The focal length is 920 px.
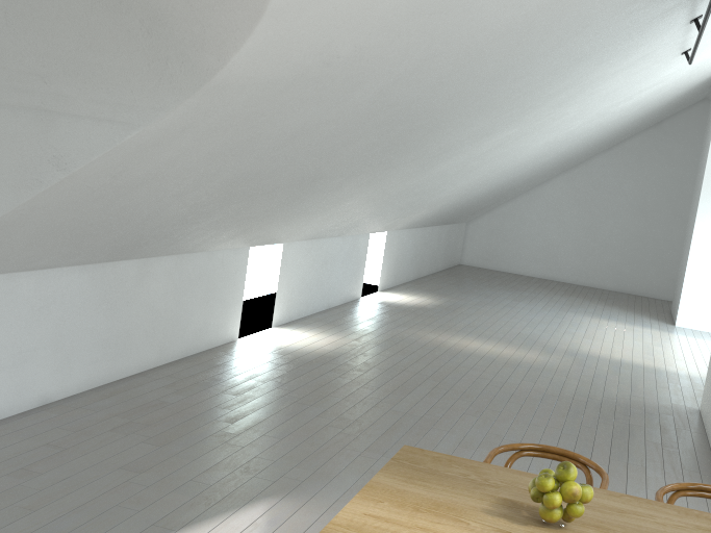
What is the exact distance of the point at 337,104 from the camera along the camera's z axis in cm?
538

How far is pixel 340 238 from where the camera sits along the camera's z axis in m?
11.5

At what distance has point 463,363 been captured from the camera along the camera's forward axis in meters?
9.31

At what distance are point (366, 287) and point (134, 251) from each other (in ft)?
45.0

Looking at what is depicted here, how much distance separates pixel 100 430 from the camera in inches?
227

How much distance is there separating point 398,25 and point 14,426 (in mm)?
3289

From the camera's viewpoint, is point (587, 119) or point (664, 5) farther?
point (587, 119)

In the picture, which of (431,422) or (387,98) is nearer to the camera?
(387,98)

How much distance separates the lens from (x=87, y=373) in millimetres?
6555

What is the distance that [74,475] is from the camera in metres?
4.98

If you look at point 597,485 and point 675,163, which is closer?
point 597,485

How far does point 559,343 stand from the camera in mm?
11420

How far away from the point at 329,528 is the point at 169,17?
2.16 meters

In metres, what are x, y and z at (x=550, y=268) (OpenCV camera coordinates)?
(4.11, 0.03, 19.25)

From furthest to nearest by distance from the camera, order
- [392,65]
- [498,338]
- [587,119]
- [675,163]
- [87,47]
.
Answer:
[675,163]
[587,119]
[498,338]
[392,65]
[87,47]

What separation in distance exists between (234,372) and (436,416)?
5.69ft

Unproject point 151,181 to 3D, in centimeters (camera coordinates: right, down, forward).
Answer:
(-111, -46, 511)

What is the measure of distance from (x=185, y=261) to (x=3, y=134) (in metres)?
3.29

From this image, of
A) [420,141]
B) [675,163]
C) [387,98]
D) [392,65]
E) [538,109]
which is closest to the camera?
[392,65]

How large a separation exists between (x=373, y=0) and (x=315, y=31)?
0.28m

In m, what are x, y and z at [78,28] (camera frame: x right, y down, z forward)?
(-1.15, -0.99, 3.95)

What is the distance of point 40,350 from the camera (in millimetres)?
5981

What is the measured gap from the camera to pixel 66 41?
4038mm
